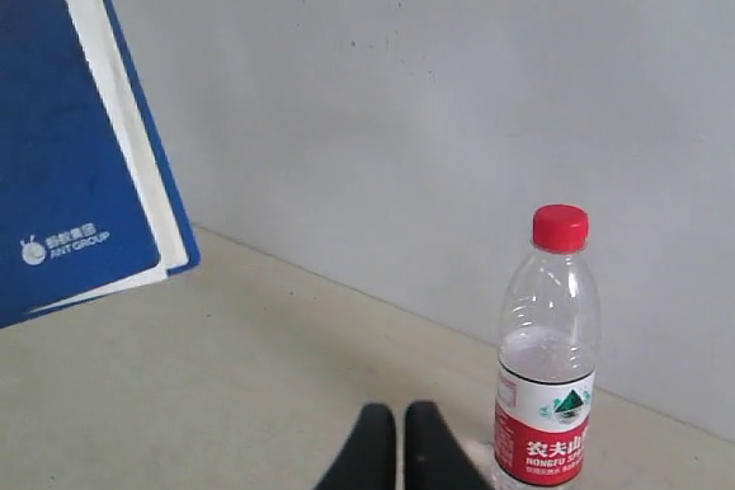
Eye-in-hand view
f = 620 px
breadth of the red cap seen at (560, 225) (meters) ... 0.032
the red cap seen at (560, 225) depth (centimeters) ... 37.3
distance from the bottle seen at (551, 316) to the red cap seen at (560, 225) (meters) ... 0.062
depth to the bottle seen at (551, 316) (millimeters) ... 399
